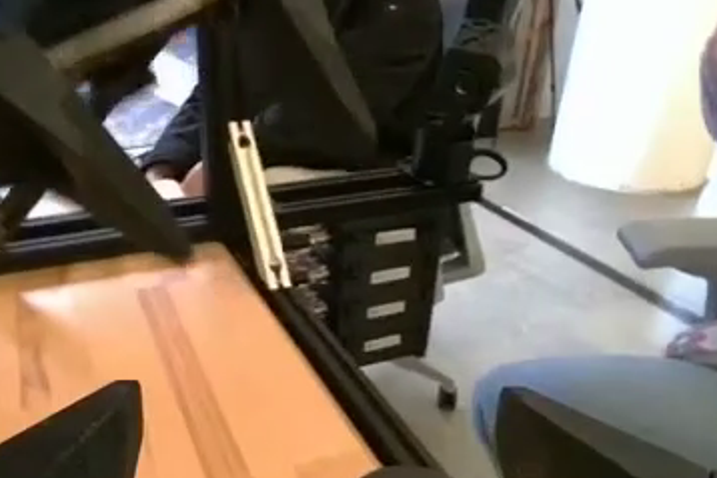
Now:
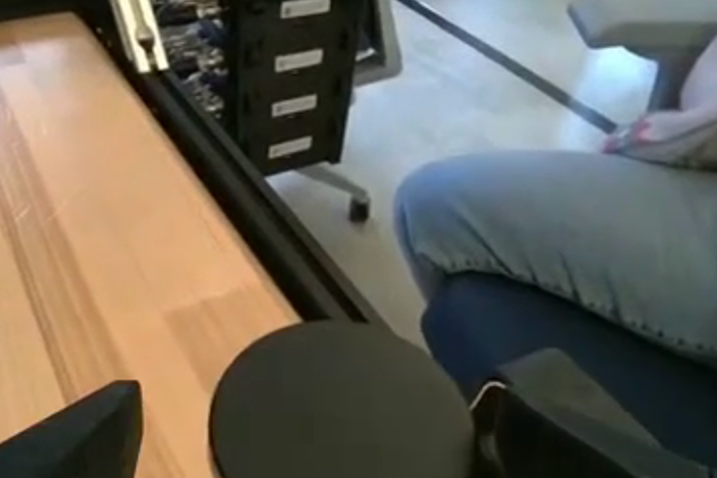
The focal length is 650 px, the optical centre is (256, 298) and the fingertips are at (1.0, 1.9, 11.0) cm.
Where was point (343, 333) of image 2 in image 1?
[417, 467]
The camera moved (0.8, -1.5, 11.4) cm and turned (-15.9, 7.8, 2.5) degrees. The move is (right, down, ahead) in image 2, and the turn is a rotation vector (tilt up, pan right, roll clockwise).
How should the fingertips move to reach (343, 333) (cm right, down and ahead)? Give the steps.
In image 1: (417, 467)
Lens distortion: small
With the camera's turn undone = (417, 467) rotated by (15.9, -7.8, -2.5) degrees = (325, 276)
Shift in y = 276 − 333 = -57 px
Pixels from centre = 276 − 298 = -22 px
Depth = (focal length × move down − pixels from centre × move ahead) / shift = (650 × (-1.5) − (-22) × 11.4) / (-57) = (-975 − (-250.8)) / (-57) = -724.2 / (-57) = 12.7 cm
Right of the camera = (x − centre x) × depth / focal length = (343 − 256) × 12.7 / 650 = 1.7 cm
Down from the camera = (y − centre y) × depth / focal length = (333 − 298) × 12.7 / 650 = 0.7 cm
Offset = (right, down, depth) − fingertips = (1.7, 0.7, 12.7) − (1.0, 1.9, 11.0) = (0.7, -1.2, 1.7) cm
If I closed now, would that point be between the fingertips? no
